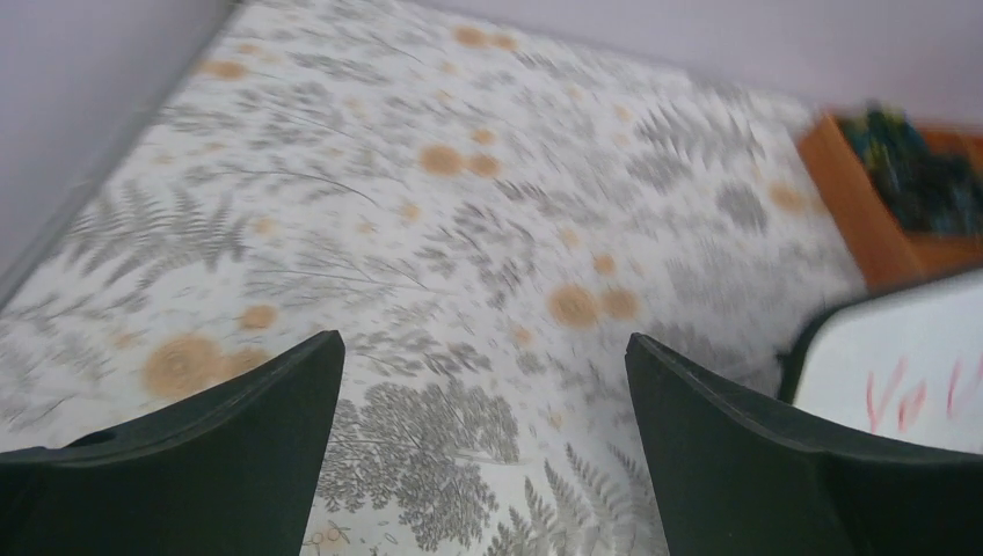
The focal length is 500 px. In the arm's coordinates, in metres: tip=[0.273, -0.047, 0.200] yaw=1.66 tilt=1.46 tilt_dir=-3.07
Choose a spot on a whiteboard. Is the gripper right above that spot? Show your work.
Whiteboard: at (892, 367)
Going straight down, the gripper lands at: (441, 482)
Gap right in the image ≈ 0.177 m
Gap up in the image ≈ 0.019 m
Image right, in the arm's axes = (cos(yaw), sin(yaw)) = (cos(1.66), sin(1.66)) = (-0.089, 0.996)
Image up, in the arm's axes = (-sin(yaw), cos(yaw)) = (-0.996, -0.089)
Move = gap right × image right + gap up × image up = 0.177 × (-0.089, 0.996) + 0.019 × (-0.996, -0.089) = (-0.035, 0.175) m
Goal = tip + move = (0.273, -0.047) + (-0.035, 0.175) = (0.238, 0.128) m
Length of the move = √((-0.035)² + 0.175²) = 0.178 m
Lined up (within 0.02 m)? 0.178 ≥ 0.02, so no
